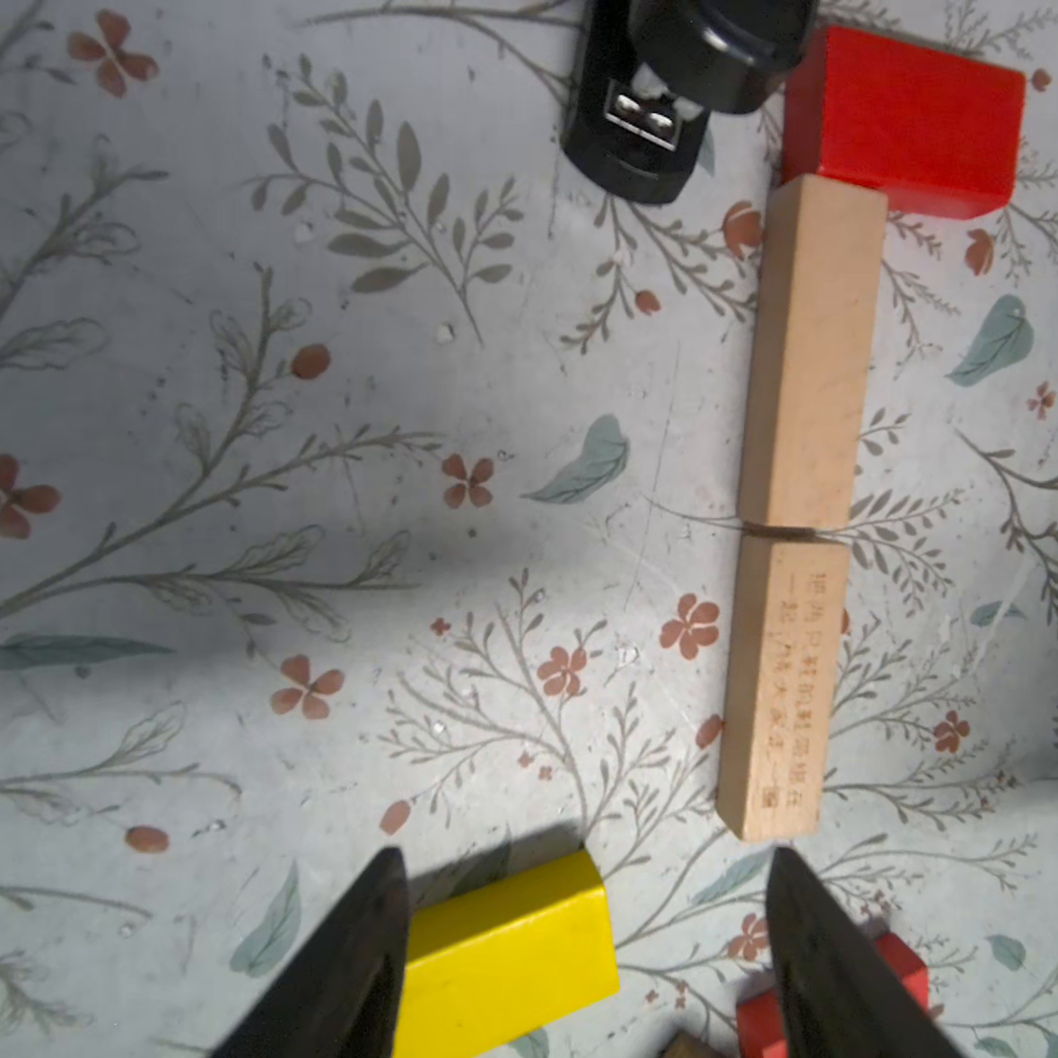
Prompt: What's the depth of the small plain wood block located at (792, 573) in this frame?
[A] 23 centimetres
[B] 15 centimetres
Response: B

Prompt: The longer wood block located at (822, 214) — how wide is it in reality?
[A] 3 centimetres
[B] 6 centimetres
[C] 1 centimetre
Response: A

Prompt: How wide does the small plain wood block located at (792, 573) measure? Round it.
Response: 3 centimetres

Prompt: Give me the depth of the longer wood block located at (822, 214).
[A] 21 centimetres
[B] 14 centimetres
[C] 31 centimetres
[D] 9 centimetres
Response: B

Prompt: Please tell me how long the small plain wood block located at (792, 573) is.
[A] 12 centimetres
[B] 20 centimetres
[C] 7 centimetres
Response: C

